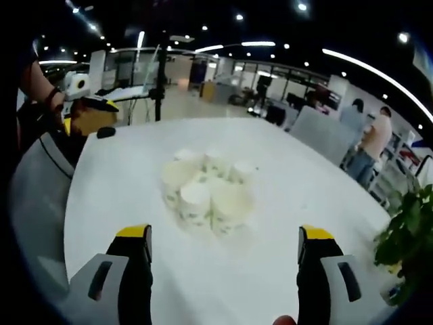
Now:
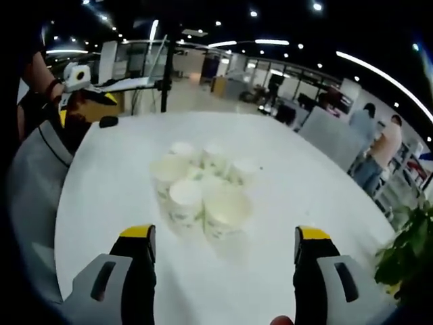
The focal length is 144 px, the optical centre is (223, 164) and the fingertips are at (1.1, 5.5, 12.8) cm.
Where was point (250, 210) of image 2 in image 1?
[252, 205]
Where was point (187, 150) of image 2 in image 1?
[189, 156]
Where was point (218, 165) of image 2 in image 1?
[219, 168]
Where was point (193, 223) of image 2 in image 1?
[203, 221]
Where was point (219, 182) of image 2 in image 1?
[222, 183]
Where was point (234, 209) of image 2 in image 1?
[239, 205]
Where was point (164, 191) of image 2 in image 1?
[173, 194]
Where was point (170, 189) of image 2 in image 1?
[181, 191]
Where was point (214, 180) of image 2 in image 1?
[217, 181]
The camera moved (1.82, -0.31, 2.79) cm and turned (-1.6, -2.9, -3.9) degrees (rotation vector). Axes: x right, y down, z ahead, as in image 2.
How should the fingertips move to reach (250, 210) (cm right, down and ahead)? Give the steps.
In image 1: (252, 205)
Lens distortion: small
Corrected for the turn = (252, 205) rotated by (1.6, 2.9, 3.9) degrees = (257, 203)
Disparity in x = 257 - 250 = 7 px, too small to triangulate
Depth by eye ≈ 21.3 cm
Right of the camera ≈ 4.2 cm
Down from the camera ≈ 7.1 cm
Offset = (right, down, depth) - fingertips = (4.2, 7.1, 21.3) - (1.1, 5.5, 12.8) = (3.1, 1.6, 8.5) cm
Between the fingers? no
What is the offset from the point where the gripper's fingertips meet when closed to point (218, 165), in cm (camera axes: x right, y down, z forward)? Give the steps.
In image 1: (219, 168)
Lens distortion: small
Corrected for the turn = (219, 168) rotated by (1.6, 2.9, 3.9) degrees = (226, 164)
Disparity in x = 226 - 218 = 8 px, too small to triangulate
Depth by eye ≈ 30.9 cm
Right of the camera = (x - centre x) · depth / focal length = (218 - 223) · 30.9 / 144 = -1.1 cm
Down from the camera = (y - centre y) · depth / focal length = (165 - 164) · 30.9 / 144 = 0.2 cm
Offset = (right, down, depth) - fingertips = (-1.1, 0.2, 30.9) - (1.1, 5.5, 12.8) = (-2.2, -5.3, 18.1) cm
Between the fingers? no
